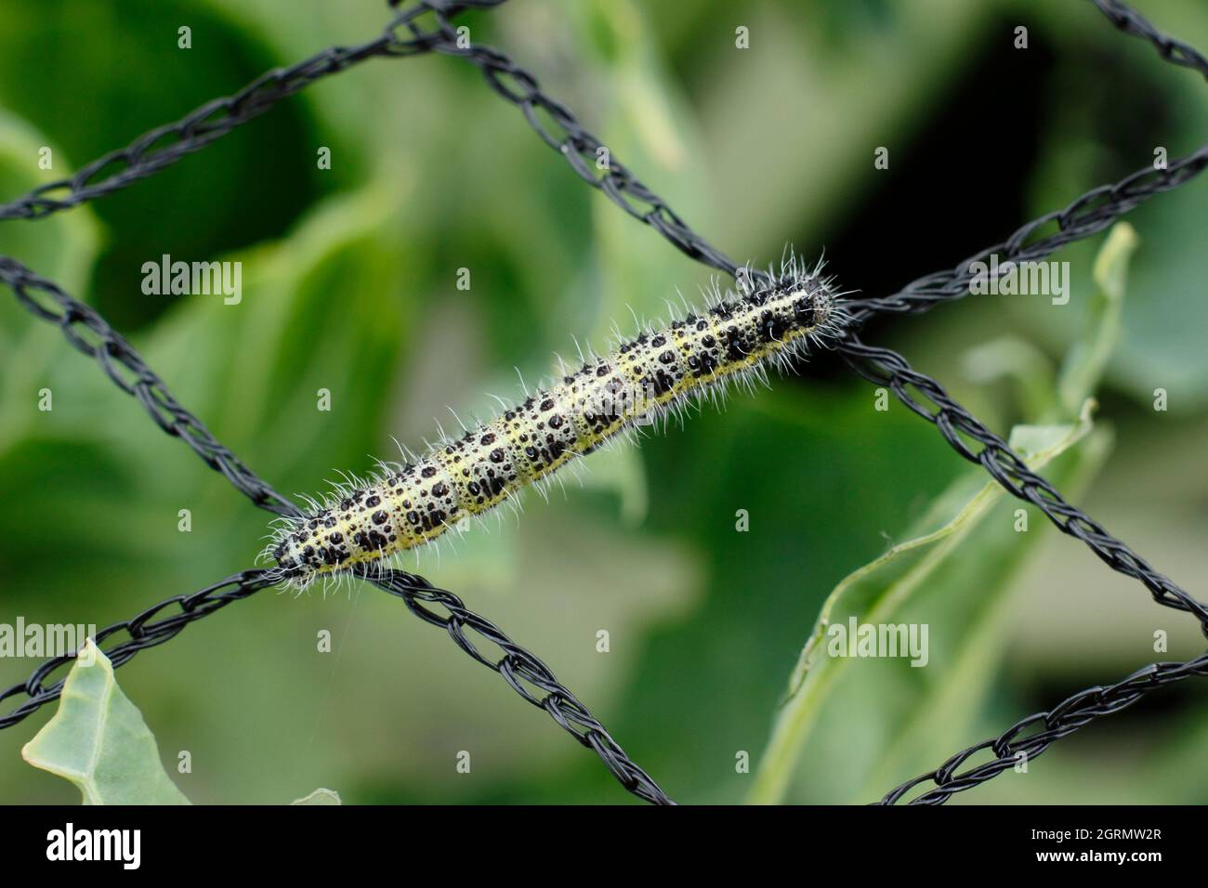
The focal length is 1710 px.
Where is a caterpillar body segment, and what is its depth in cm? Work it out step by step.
Location: (559, 428)
Opposite edges: (279, 568), (830, 288)
Span in pixels = sqrt((830 - 279)^2 + (568 - 288)^2) = 618 px
True span ≈ 3.9 cm
Distance = focal length * true span / span in pixels = 1710 * 3.9 / 618 = 10.8 cm
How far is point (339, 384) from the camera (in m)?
0.114
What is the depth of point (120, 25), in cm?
11.6
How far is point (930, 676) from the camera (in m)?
0.106
